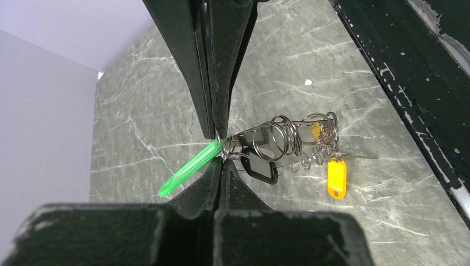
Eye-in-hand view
How long is the yellow tag seen at (337, 166) in reality? In cm, please. Reply in plain English.
Best guess, 4 centimetres.
What distance separates the yellow tag seen at (337, 166) from the camera? In cm, please. Reply in plain English.
It's about 27 centimetres away.
